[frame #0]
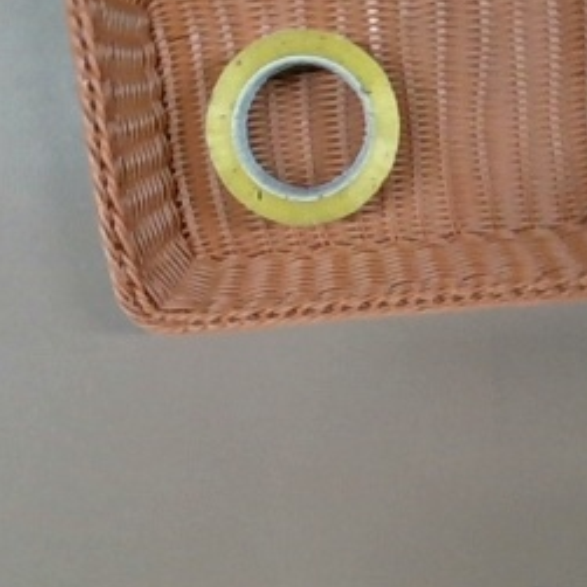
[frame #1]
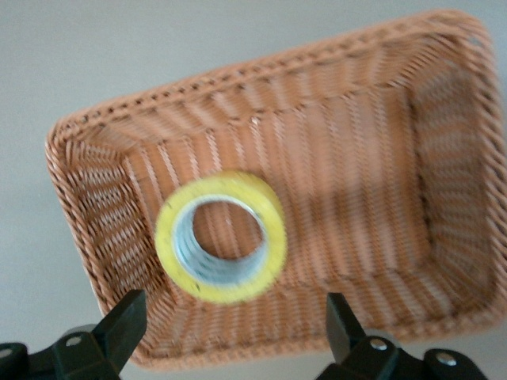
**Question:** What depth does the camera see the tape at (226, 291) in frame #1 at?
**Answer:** 0.268 m

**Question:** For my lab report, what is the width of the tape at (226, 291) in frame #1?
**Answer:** 0.112 m

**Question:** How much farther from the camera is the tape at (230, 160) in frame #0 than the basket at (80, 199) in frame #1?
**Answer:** 0.260 m

